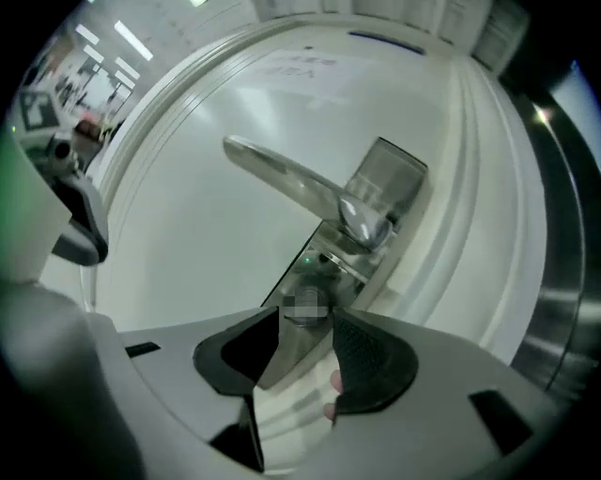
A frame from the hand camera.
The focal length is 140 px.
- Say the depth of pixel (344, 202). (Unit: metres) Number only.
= 0.070
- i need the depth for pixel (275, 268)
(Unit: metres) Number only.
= 0.142
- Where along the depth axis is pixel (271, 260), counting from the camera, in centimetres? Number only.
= 14.4
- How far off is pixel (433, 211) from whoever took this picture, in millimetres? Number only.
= 110
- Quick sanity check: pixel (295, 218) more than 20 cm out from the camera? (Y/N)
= N
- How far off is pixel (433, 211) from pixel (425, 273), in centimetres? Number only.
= 6.6
